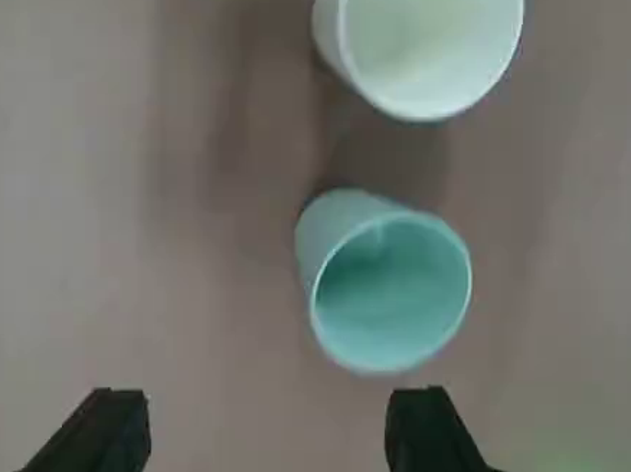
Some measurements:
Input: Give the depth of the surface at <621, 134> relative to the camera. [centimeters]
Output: Depth: 35.1 centimeters.
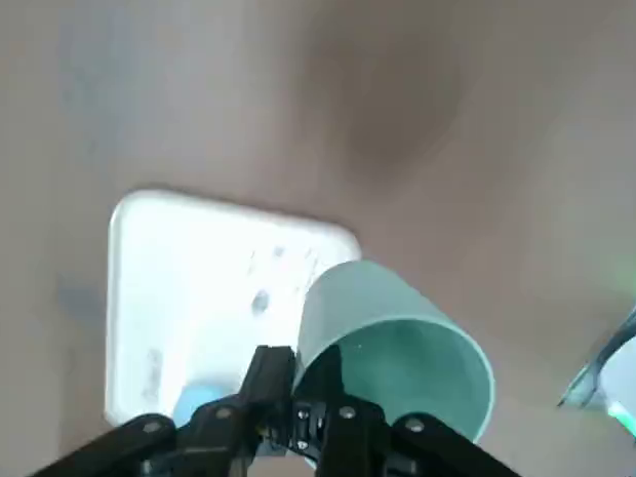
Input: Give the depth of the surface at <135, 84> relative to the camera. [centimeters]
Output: Depth: 29.0 centimeters.
